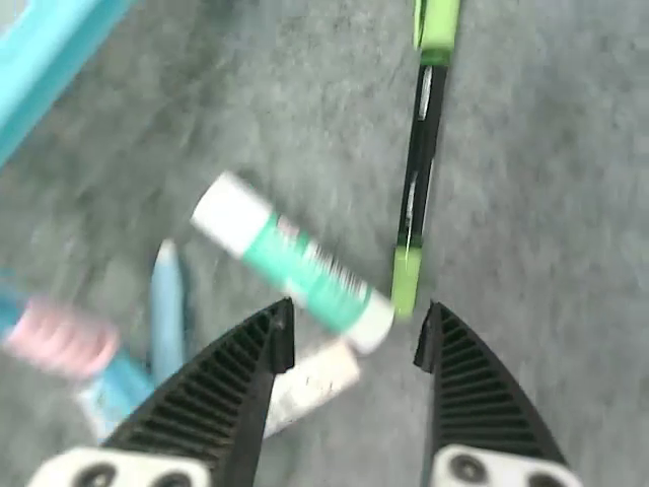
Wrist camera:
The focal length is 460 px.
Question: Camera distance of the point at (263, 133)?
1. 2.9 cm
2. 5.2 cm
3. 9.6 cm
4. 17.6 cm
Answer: 4

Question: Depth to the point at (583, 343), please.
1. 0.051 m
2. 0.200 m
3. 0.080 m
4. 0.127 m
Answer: 2

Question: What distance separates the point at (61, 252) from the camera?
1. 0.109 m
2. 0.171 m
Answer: 2

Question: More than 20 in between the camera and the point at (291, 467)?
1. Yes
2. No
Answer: 2

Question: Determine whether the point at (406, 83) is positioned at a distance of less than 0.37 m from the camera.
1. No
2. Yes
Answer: 2

